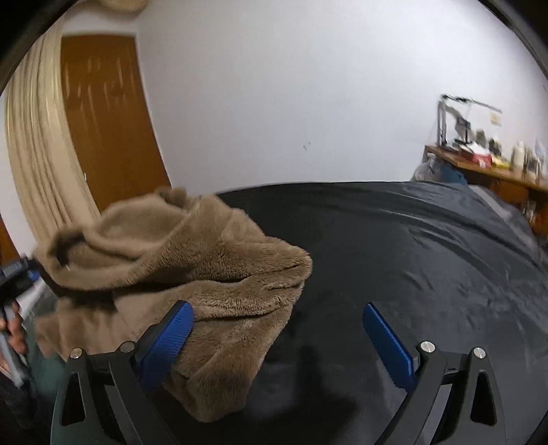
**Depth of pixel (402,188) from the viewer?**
0.326 meters

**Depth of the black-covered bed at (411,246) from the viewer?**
0.214 meters

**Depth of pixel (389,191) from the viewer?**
0.320 meters

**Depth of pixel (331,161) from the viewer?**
1.377 meters

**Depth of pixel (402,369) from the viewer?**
0.061 meters

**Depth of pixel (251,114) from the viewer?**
1.243 meters

